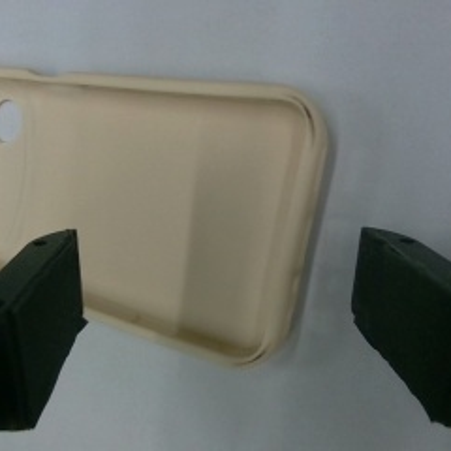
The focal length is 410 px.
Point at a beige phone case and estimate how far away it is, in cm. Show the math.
Location: (168, 164)
Opposite edges: (114, 324), (129, 78)
Apparent size = √((129 − 114)² + (324 − 78)²) = 246 px
True size ≈ 8.3 cm
Depth = focal length × true size / apparent size = 410 × 8.3 / 246 = 13.8 cm
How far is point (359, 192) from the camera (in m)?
0.11
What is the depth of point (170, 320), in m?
0.14
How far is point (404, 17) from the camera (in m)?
0.10
